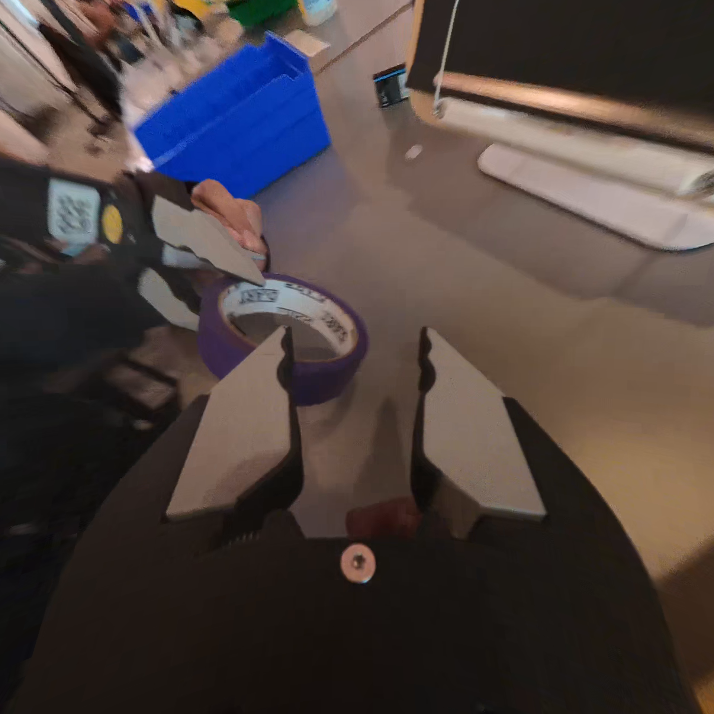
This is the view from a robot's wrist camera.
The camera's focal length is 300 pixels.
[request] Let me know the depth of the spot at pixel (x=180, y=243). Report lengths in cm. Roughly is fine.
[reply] ~19 cm
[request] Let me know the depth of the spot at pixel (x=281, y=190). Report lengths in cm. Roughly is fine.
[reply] ~45 cm
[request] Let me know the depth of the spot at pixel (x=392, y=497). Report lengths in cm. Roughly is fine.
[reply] ~22 cm
